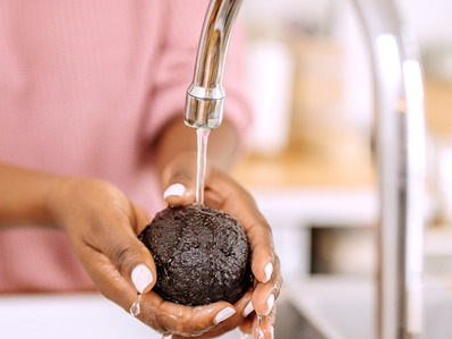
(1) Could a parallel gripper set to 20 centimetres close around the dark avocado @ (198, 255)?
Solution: yes
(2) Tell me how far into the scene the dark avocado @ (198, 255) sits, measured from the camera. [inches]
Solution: Estimated at 27.8 inches.
